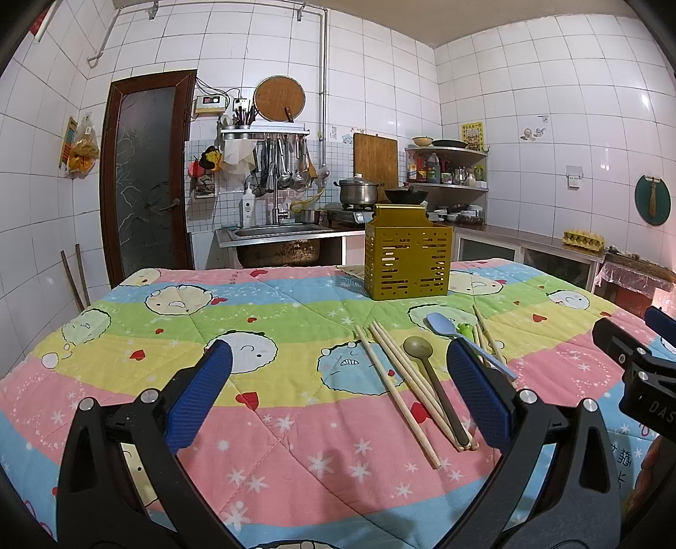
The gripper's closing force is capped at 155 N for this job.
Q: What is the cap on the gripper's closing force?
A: 155 N
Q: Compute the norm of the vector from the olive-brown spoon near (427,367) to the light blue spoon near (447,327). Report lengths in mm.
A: 96 mm.
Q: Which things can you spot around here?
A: Spoons, chopsticks, a utensil holder, a quilted cloth, a sink, pots, cutting boards, a door
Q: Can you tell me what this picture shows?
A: A robot gripper faces a table covered with a colourful cartoon-print cloth holding utensils and a holder, in a white-tiled kitchen.
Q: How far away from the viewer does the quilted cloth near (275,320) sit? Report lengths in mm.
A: 366 mm.
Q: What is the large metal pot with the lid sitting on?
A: The lidded metal pot is sitting on the stove.
